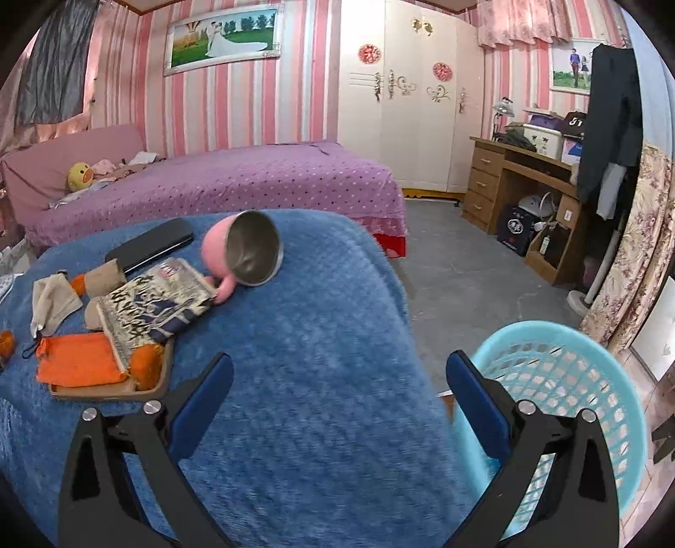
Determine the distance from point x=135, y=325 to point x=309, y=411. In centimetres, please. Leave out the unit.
16.8
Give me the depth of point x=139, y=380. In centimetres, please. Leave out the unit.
13.9
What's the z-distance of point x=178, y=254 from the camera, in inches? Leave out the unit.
12.5
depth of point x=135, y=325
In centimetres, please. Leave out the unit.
17.5
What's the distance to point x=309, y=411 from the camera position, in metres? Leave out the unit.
0.150
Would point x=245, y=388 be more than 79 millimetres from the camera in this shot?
Yes.
